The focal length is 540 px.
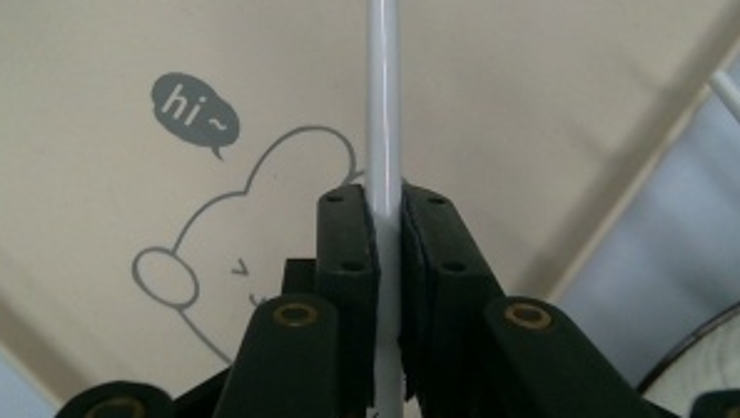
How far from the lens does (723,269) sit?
154 mm

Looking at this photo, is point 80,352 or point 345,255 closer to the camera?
point 345,255

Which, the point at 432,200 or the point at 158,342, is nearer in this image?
the point at 432,200

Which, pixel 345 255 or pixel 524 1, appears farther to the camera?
pixel 524 1

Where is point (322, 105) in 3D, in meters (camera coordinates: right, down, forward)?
(-0.014, -0.031, 0.162)

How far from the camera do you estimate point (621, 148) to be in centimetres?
15.8

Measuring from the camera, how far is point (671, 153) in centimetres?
15.9

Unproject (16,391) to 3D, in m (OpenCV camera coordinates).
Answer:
(-0.103, 0.053, 0.149)

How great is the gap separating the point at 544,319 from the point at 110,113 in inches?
5.66

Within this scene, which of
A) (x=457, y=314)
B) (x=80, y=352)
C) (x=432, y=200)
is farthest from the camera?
(x=80, y=352)

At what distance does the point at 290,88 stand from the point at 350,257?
95 millimetres

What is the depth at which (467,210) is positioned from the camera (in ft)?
0.510

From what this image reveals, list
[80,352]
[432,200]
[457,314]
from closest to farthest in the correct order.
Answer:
[457,314] < [432,200] < [80,352]

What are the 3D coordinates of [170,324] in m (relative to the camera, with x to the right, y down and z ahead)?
(-0.057, 0.033, 0.151)

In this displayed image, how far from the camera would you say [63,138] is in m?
0.161

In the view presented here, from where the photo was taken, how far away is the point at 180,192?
15.8 centimetres

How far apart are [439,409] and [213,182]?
103 mm

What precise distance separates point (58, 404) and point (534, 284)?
13.3 centimetres

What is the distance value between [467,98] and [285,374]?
0.119 metres

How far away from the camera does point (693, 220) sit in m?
0.157

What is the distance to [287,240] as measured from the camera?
0.155m

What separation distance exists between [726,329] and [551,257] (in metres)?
0.043

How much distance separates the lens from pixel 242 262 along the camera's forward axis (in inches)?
6.05
